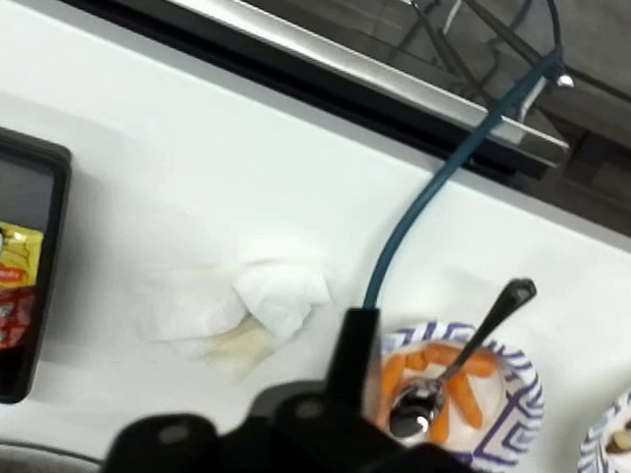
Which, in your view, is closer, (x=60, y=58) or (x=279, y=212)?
(x=60, y=58)

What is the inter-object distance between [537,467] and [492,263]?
189mm

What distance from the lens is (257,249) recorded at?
501 mm

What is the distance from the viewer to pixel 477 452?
540 mm

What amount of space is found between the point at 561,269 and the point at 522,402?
0.324 ft

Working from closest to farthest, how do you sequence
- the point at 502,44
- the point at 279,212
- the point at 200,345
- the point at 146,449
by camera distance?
the point at 146,449 < the point at 279,212 < the point at 200,345 < the point at 502,44

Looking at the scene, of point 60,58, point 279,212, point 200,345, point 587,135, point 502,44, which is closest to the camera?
point 60,58

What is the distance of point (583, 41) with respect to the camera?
1261 mm

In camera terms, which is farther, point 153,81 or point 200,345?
point 200,345

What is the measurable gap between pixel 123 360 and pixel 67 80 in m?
0.192

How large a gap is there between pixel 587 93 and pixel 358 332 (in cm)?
103.9

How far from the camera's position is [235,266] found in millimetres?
505

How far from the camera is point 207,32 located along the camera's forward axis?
488 mm

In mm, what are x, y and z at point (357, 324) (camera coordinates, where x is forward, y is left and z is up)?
(148, -8, -17)

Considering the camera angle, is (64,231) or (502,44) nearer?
(64,231)

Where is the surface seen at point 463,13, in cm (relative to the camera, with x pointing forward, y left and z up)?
(125.4, -25.1, 37.8)

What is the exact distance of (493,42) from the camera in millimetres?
1268

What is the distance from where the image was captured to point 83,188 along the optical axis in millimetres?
490

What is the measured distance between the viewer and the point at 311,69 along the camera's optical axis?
0.499 m

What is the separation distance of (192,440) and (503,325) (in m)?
0.439

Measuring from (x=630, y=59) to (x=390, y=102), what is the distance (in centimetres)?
93.7

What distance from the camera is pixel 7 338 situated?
20.37 inches

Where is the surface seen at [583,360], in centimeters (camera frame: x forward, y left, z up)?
(52.8, -19.7, -9.2)
